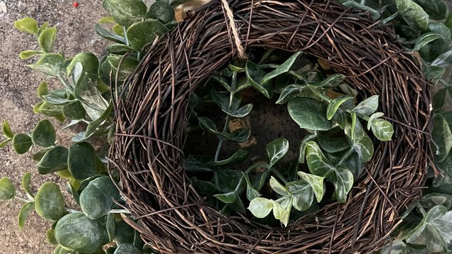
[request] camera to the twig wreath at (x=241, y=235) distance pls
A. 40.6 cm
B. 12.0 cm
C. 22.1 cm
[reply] A.
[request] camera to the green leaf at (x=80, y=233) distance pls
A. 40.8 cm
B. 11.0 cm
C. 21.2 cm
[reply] A.
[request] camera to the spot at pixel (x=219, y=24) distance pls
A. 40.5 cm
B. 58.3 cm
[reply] A.
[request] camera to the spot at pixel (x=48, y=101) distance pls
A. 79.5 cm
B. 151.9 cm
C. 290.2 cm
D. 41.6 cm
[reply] D.
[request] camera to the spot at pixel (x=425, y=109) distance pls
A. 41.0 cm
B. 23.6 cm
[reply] A.
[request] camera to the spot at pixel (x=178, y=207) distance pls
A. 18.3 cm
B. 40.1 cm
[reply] B.
